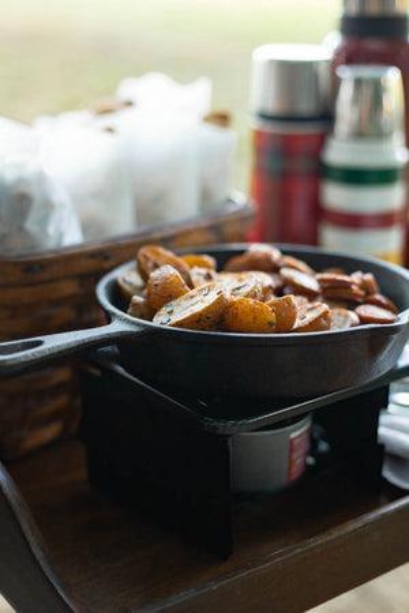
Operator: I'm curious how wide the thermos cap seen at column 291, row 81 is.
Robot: 0.09 m
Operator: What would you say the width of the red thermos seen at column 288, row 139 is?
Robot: 0.08 m
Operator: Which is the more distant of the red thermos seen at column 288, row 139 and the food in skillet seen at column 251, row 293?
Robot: the red thermos
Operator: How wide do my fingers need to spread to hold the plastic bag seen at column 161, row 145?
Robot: 0.10 m
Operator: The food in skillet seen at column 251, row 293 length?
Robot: 0.23 m
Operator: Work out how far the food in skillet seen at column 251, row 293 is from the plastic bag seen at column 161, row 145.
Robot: 0.29 m
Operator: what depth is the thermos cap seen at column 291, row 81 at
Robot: 1.39 m
